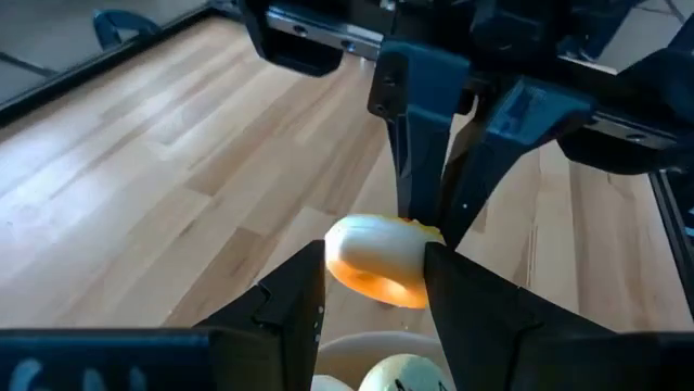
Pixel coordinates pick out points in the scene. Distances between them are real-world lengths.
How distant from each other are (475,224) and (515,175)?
0.11 meters

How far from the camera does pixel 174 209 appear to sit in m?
0.34

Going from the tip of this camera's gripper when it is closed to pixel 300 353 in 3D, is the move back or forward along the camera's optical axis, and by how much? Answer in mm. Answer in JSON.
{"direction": "back", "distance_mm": 37}

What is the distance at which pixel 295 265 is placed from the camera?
3.35 inches

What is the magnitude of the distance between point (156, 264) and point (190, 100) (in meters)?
0.26

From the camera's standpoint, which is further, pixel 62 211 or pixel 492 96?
pixel 62 211

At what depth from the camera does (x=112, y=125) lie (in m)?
0.42

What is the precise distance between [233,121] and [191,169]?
96 millimetres

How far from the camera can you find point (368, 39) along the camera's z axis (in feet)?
0.45

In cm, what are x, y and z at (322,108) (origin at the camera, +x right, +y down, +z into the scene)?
(-3.7, -12.5, 48.4)

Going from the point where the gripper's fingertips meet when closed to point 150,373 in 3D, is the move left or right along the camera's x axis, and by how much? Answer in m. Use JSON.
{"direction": "left", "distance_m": 0.030}

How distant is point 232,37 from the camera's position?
60.7 centimetres

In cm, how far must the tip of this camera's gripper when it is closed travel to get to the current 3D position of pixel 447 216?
3.1

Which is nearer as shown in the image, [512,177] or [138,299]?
[138,299]

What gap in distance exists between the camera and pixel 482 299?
0.235ft

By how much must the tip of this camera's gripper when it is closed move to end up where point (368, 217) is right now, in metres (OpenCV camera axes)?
(-0.004, -0.013, 0.012)

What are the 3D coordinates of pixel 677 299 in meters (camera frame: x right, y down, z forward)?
(0.305, 0.093, 0.324)

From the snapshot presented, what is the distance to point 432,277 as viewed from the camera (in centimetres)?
9.9

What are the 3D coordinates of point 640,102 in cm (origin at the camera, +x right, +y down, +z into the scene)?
(11.0, -3.6, 13.1)

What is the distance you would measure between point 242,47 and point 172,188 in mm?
331

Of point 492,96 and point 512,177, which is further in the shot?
point 512,177

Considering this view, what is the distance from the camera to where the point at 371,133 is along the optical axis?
0.46 m

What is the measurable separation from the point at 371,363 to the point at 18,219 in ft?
1.11

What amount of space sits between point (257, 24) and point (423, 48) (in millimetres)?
67

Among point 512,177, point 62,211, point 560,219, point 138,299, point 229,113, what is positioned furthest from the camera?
point 229,113

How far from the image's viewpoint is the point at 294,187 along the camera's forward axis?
14.80 inches

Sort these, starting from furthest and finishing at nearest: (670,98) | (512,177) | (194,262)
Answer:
(512,177) > (194,262) > (670,98)
